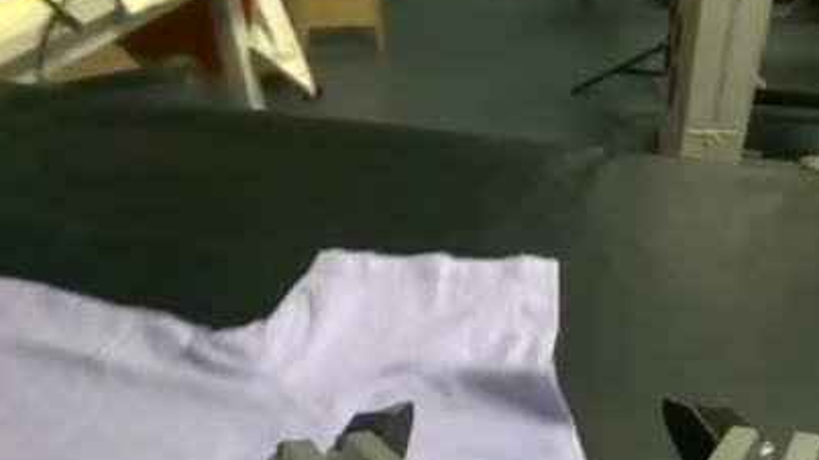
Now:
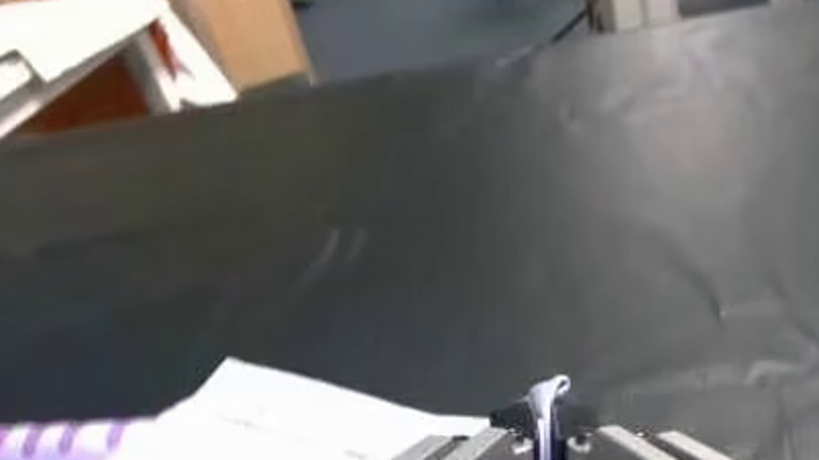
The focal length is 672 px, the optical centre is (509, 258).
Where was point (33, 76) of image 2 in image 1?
[118, 7]
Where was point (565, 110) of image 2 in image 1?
[621, 241]
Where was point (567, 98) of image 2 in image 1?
[626, 227]
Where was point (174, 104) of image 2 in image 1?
[243, 52]
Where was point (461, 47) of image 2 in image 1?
[533, 43]
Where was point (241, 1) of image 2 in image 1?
out of view
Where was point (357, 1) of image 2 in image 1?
out of view
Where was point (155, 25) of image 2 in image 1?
out of view
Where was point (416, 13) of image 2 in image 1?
out of view
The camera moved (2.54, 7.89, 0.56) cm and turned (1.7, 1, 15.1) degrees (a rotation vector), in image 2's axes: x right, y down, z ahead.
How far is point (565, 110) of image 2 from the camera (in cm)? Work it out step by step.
Match in image 1: (621, 241)
Lens distortion: small
Corrected for the turn = (621, 241) rotated by (-1.7, -1, -15.1) degrees = (603, 234)
Disparity in y = 234 - 110 = 124 px
Pixels from centre = 234 - 258 = -24 px
Depth = (focal length · move down - pixels from centre · move ahead) / disparity = (672 · 7.89 - (-24) · 0.56) / 124 = (5302.08 - (-13.44)) / 124 = 5315.52 / 124 = 42.9 cm
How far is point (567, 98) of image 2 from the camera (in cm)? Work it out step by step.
Match in image 1: (626, 227)
Lens distortion: small
Corrected for the turn = (626, 227) rotated by (-1.7, -1, -15.1) degrees = (604, 219)
Disparity in y = 219 - 98 = 121 px
Pixels from centre = 219 - 258 = -39 px
Depth = (focal length · move down - pixels from centre · move ahead) / disparity = (672 · 7.89 - (-39) · 0.56) / 121 = (5302.08 - (-21.84)) / 121 = 5323.92 / 121 = 44.0 cm
